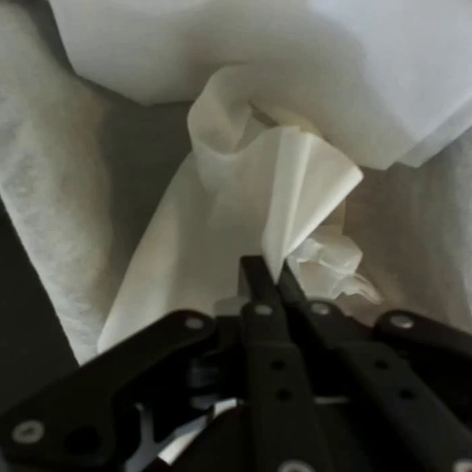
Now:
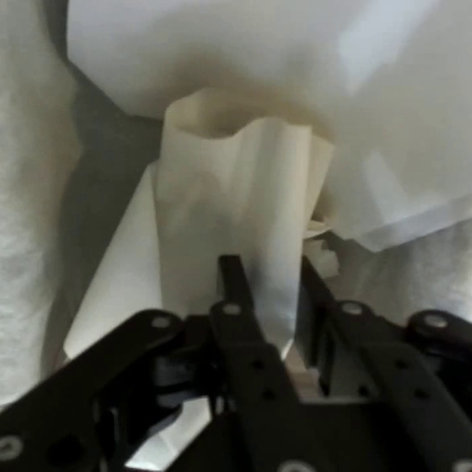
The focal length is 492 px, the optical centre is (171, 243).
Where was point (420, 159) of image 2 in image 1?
[427, 64]
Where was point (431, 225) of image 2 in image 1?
[458, 126]
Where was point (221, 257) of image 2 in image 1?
moved
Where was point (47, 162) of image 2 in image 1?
[83, 169]
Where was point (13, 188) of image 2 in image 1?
[58, 201]
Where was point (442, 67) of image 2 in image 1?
out of view
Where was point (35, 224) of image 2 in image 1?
[87, 226]
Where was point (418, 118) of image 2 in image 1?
[411, 25]
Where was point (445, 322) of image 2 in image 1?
on the gripper
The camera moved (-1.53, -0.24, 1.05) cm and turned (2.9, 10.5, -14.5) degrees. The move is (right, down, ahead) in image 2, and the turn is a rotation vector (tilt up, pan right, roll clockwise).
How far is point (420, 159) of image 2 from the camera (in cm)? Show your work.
Match in image 1: (427, 64)
Lens distortion: small
Without the rotation = (427, 64) rotated by (-2.9, -10.5, 14.5) degrees = (349, 157)
Parallax in x = 349 − 420 = -71 px
Pixels from centre = 349 − 171 = 178 px
Depth = (focal length × move right − pixels from centre × move ahead) / parallax = (492 × (-1.53) − 178 × 1.05) / (-71) = (-752.76 − 186.9) / (-71) = -939.66 / (-71) = 13.2 cm
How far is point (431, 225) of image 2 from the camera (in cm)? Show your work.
Match in image 1: (458, 126)
Lens distortion: small
Without the rotation = (458, 126) rotated by (-2.9, -10.5, 14.5) degrees = (362, 218)
Parallax in x = 362 − 431 = -69 px
Pixels from centre = 362 − 171 = 191 px
Depth = (focal length × move right − pixels from centre × move ahead) / parallax = (492 × (-1.53) − 191 × 1.05) / (-69) = (-752.76 − 200.55) / (-69) = -953.31 / (-69) = 13.8 cm
